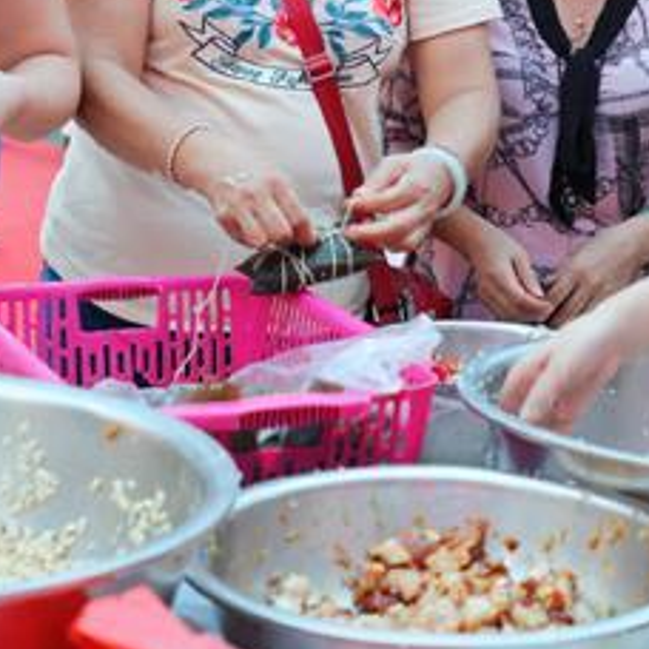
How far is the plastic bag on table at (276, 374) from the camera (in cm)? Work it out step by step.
Edges: (100, 391), (437, 324)
True size ~ 31.9 cm
Apparent size = sqrt((437 - 100)**2 + (391 - 324)**2) = 344 px
Focal length ~ 1700 px
Depth = focal length * true size / apparent size = 1700 * 31.9 / 344 = 157.6 cm
